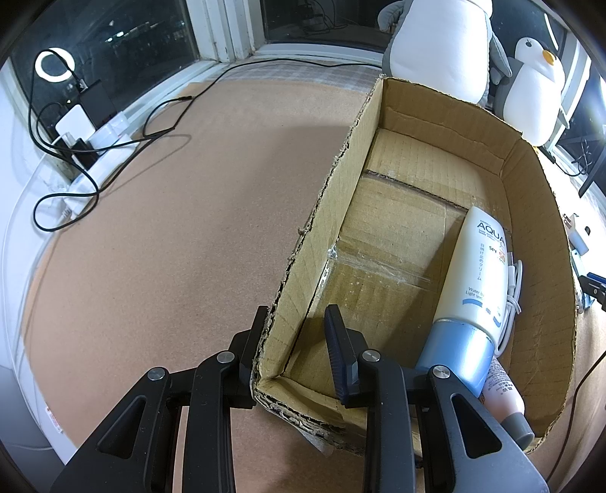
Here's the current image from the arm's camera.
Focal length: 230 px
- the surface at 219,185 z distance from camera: 0.19 m
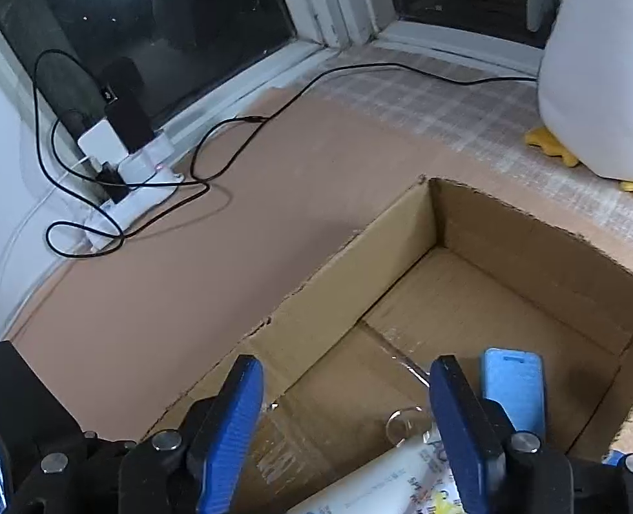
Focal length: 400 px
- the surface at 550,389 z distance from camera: 0.19 m
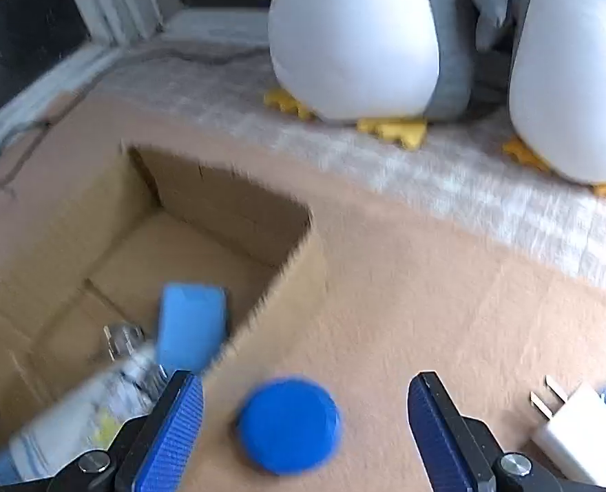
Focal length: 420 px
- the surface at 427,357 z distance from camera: 0.22 m
